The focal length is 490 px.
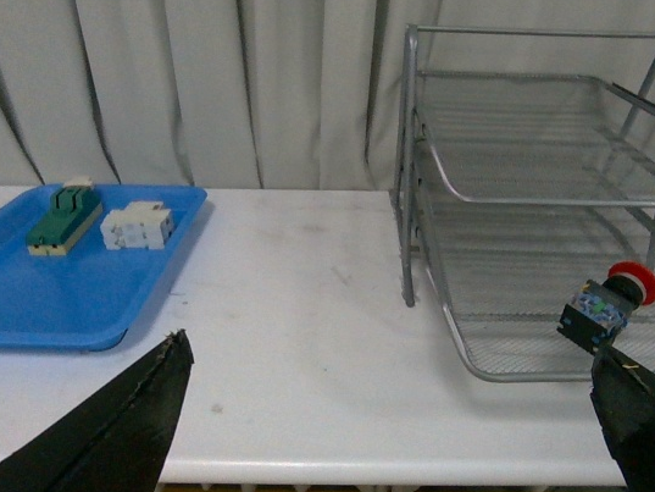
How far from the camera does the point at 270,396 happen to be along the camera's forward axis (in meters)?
0.420

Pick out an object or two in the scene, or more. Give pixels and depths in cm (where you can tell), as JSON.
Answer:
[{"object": "green-and-cream switch block", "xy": [64, 216], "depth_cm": 63.4}, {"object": "white block", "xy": [137, 227], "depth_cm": 60.8}, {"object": "rack", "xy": [560, 199]}, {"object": "flat blue tray", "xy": [61, 260], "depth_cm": 59.7}]

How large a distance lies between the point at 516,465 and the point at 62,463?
0.371 meters

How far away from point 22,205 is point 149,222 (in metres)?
0.216

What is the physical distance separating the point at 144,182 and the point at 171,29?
0.783 ft

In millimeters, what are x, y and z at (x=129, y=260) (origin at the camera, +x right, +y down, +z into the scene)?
(-239, 18, 596)

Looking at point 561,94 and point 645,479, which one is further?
point 561,94

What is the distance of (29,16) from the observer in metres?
0.617

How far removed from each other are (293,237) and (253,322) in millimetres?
175

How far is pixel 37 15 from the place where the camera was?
616 millimetres

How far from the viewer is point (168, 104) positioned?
2.227 feet

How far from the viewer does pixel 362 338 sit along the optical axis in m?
0.480

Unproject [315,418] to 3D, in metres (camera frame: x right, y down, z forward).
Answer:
(-0.010, 0.141, 0.400)

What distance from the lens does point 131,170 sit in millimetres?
741

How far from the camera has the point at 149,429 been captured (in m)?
0.084

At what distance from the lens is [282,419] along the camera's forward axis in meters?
0.399

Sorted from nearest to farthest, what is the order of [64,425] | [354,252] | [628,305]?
[64,425] → [628,305] → [354,252]

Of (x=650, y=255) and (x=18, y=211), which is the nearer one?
(x=650, y=255)
